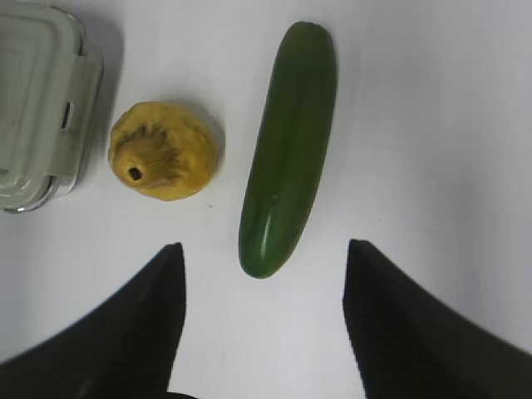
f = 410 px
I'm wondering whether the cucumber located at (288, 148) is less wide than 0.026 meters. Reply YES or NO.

NO

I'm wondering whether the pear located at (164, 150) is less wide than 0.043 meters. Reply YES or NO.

NO

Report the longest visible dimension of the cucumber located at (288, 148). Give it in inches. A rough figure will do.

around 7 inches

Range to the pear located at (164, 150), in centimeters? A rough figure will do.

around 25 centimeters

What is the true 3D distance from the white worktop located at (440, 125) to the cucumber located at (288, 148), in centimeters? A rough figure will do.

around 11 centimeters

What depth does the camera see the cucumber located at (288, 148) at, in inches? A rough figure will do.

around 10 inches

